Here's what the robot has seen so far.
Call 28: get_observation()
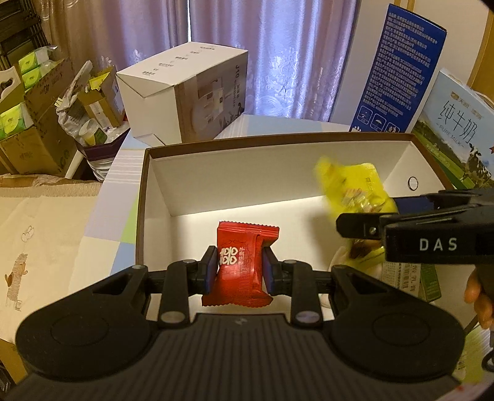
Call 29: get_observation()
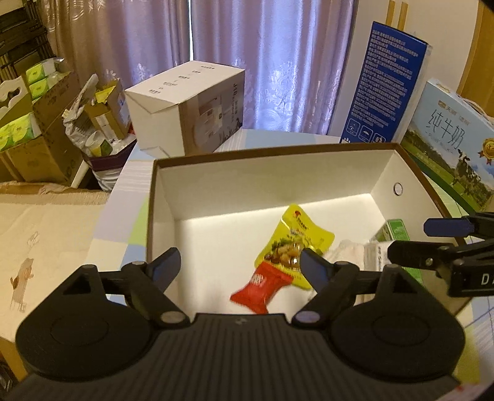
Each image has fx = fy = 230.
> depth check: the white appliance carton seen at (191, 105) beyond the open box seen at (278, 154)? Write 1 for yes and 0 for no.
1
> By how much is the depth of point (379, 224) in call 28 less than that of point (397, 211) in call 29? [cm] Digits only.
17.4
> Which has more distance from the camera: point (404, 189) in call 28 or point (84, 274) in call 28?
point (404, 189) in call 28
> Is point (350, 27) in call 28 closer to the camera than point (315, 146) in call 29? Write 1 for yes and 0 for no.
0
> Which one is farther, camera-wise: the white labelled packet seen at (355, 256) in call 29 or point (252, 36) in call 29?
point (252, 36) in call 29
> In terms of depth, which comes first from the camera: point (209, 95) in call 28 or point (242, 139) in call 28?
point (242, 139) in call 28
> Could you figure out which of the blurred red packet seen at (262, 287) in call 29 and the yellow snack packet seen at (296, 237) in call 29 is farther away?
yellow snack packet
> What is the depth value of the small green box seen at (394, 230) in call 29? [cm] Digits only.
25.5
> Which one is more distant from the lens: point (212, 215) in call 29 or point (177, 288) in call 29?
point (212, 215) in call 29
